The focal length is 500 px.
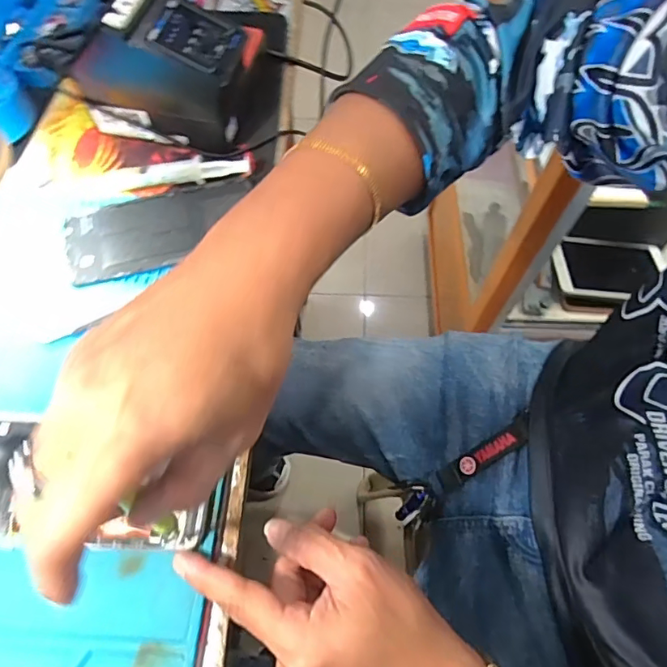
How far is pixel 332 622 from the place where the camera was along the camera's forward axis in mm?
276

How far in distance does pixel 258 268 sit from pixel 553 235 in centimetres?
47.6

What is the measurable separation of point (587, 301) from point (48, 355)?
2.506 feet

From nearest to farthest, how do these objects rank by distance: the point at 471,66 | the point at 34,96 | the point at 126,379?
the point at 126,379 → the point at 471,66 → the point at 34,96

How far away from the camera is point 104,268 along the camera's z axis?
39.3 cm

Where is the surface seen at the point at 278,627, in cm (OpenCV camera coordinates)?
(-2.8, 14.9, 27.8)

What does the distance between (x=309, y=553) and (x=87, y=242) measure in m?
0.288

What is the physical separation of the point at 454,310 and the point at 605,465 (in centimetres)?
85.4

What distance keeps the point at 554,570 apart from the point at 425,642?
0.173 metres

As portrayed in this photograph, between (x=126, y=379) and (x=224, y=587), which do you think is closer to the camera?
(x=126, y=379)

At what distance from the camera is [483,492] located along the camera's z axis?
47.1cm

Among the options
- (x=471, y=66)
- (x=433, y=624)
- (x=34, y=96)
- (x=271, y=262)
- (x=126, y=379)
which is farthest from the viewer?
(x=34, y=96)

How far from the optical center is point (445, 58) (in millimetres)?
261

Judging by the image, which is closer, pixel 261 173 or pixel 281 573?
pixel 281 573

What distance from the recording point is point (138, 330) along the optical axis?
0.633ft

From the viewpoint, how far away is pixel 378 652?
27.6 centimetres

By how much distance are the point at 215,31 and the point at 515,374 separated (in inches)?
16.23

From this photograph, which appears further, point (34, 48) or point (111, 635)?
point (34, 48)

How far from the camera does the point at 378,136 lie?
25.6cm

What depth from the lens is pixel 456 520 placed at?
1.553 ft

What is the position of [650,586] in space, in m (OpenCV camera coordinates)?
(0.204, 0.160, 0.337)

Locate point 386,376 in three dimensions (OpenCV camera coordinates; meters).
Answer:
(0.056, 0.042, 0.522)

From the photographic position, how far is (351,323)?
1247 mm
